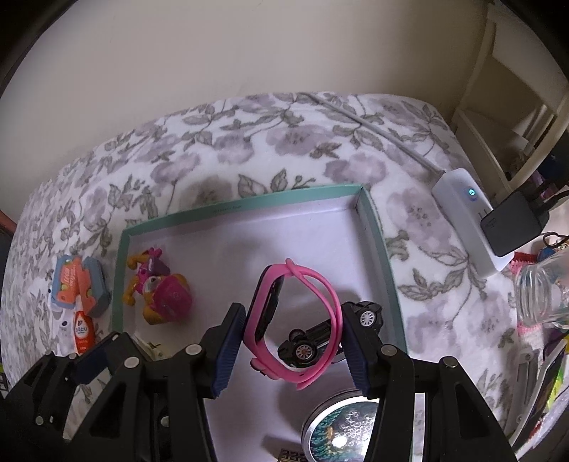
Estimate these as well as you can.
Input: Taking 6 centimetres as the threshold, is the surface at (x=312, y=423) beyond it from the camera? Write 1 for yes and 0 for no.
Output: 1
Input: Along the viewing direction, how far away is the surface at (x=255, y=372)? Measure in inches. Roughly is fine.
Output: 6 inches.
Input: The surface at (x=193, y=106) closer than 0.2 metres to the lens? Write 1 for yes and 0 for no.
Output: 0
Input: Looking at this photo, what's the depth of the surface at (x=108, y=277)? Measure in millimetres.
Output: 188 millimetres.
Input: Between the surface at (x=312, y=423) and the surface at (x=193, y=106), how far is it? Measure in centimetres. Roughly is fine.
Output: 44 centimetres.
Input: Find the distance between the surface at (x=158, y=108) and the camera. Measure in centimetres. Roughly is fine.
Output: 29 centimetres.
